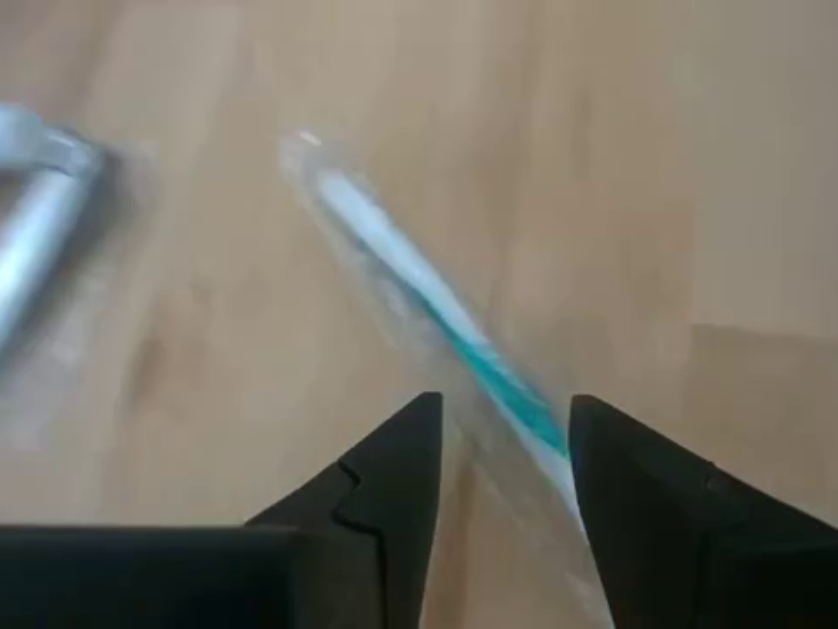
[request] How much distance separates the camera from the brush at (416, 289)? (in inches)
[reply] 5.7 in.
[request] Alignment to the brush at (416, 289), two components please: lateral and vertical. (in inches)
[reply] Left by 0.9 in; up by 0.5 in.
